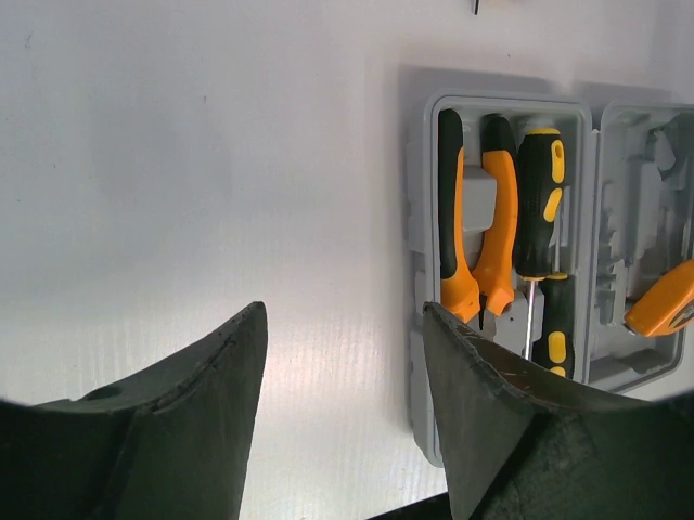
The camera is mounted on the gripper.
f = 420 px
<question>Which is closest to the camera between point 388,68 and point 104,285?</question>
<answer>Point 104,285, by the look of it.</answer>
<question>Does the camera see point 168,59 from a shorter distance than point 461,442? True or false?</question>
<answer>false</answer>
<question>How much farther away does point 429,414 sit than point 149,274 in mm?</question>
<answer>Depth difference is 57 millimeters.</answer>
